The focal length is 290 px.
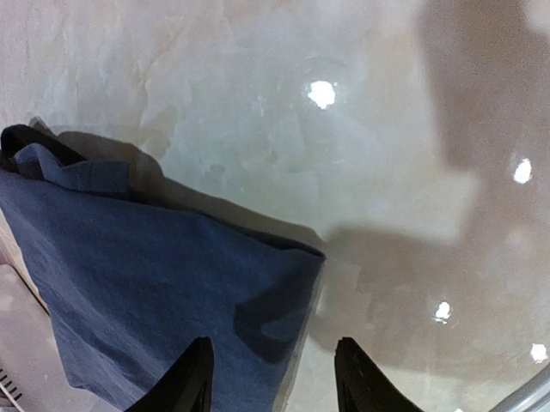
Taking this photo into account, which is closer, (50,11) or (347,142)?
(347,142)

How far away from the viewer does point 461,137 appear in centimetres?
7.0

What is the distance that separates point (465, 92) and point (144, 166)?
0.126 m

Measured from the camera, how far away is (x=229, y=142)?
101 millimetres

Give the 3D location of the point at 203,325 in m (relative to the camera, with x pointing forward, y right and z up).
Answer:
(0.113, -0.029, -0.052)

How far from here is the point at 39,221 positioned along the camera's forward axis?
109 millimetres

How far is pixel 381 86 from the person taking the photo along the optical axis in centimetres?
7.4

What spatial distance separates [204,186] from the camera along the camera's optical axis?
0.370 ft

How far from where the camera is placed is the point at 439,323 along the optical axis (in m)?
0.095

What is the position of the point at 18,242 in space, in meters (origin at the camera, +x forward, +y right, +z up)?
(0.160, -0.190, -0.030)

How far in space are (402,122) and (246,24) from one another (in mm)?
56

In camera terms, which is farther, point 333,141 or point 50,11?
point 50,11

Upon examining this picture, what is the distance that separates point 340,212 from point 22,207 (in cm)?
14.9

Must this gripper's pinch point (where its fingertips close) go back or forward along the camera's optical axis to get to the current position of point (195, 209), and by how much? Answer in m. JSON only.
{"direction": "forward", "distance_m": 0.027}

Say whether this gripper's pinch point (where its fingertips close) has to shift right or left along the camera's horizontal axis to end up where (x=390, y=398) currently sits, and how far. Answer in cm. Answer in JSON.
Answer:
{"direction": "right", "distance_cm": 2.8}

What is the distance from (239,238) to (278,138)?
0.035 m

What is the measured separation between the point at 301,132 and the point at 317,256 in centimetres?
4.2

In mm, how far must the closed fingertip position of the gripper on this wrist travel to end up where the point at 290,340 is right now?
16

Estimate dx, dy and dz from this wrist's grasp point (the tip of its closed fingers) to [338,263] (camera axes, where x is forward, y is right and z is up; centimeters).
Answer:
(1.0, 2.3, 3.1)

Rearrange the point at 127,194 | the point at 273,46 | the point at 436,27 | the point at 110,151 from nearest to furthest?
the point at 436,27, the point at 273,46, the point at 127,194, the point at 110,151

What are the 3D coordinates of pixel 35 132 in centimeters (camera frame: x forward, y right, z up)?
(14.4, -15.5, 4.5)

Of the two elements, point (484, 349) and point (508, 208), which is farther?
point (484, 349)

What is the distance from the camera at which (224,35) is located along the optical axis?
8.5 cm

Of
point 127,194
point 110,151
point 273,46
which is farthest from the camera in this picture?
point 110,151

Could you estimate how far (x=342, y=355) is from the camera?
8.6 cm

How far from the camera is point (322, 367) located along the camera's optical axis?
0.131 m

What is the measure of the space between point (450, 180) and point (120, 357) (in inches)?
8.18
